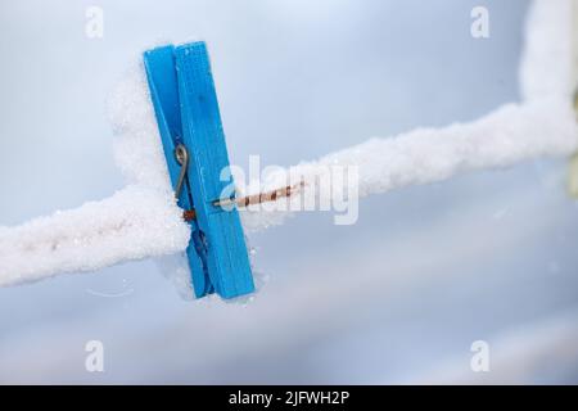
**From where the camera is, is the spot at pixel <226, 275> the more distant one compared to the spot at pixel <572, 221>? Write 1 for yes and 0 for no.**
0

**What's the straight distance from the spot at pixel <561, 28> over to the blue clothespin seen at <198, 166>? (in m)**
0.134 metres.

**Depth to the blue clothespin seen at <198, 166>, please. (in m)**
0.271 metres.

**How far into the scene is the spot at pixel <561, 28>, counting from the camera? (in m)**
0.324 metres.

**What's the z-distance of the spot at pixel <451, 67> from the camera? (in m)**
0.354 metres.

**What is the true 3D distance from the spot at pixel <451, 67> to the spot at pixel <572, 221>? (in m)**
0.077 metres.

